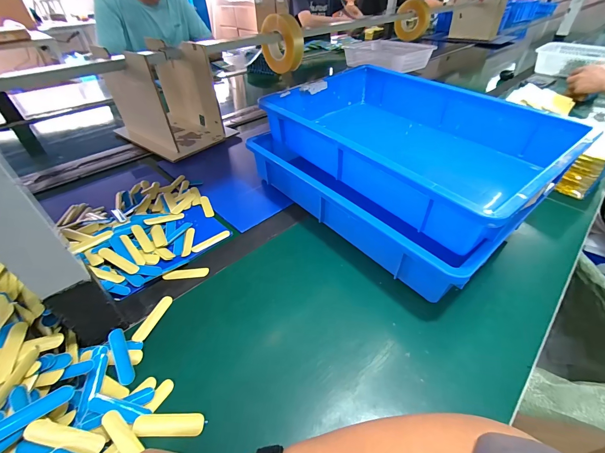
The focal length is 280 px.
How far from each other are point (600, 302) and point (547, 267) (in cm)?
27.2

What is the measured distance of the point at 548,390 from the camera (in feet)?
1.28

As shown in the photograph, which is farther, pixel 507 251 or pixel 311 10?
pixel 311 10

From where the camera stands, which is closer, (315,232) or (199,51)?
(315,232)

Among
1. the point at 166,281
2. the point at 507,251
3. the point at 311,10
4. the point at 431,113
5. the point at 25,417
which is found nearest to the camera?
the point at 25,417

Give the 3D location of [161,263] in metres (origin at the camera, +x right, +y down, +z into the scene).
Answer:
(-0.204, 0.054, 0.404)

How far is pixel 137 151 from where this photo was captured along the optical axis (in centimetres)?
68.0

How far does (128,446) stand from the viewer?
0.798ft

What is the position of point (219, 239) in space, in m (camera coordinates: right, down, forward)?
(-0.130, 0.020, 0.443)

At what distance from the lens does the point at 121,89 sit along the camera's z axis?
0.71 m

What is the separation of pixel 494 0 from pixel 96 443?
2411 millimetres

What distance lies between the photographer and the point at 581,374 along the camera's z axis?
59.1cm

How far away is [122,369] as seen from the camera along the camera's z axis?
0.29 m

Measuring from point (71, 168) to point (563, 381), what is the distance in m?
0.98

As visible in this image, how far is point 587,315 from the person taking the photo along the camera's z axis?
0.57 metres

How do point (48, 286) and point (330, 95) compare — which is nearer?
point (48, 286)

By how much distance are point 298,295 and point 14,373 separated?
0.920ft

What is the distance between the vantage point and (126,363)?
0.30m

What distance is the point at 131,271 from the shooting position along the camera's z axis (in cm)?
38.9

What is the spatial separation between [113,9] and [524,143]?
1.62 meters

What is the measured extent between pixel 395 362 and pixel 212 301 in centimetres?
22.9

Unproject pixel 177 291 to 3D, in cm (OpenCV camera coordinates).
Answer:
(-16.7, 8.6, 37.3)

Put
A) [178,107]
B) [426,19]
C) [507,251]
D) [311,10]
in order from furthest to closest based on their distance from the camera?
[311,10] > [426,19] > [178,107] > [507,251]
